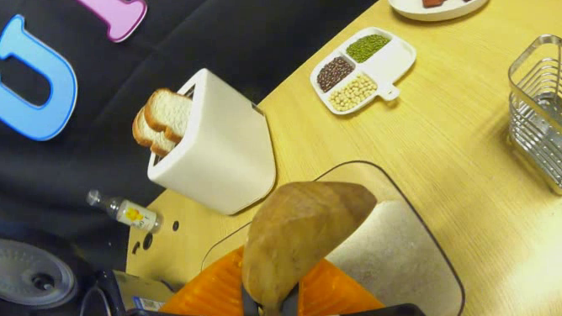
(1) Depth reading at the table located at [485, 197], in cm? No need to be exact. Say it as you would aloud.
Solution: Twenty centimetres
(2) Find the depth of the spoon located at [303, 226]. I need it in cm. No need to be exact. Say it as you would aloud.
Solution: Nine centimetres
(3) Estimate how far from the lens the spot at pixel [103, 281] is. I need it in cm. No need to be exact. Say it as you would aloud.
Solution: Twenty-seven centimetres
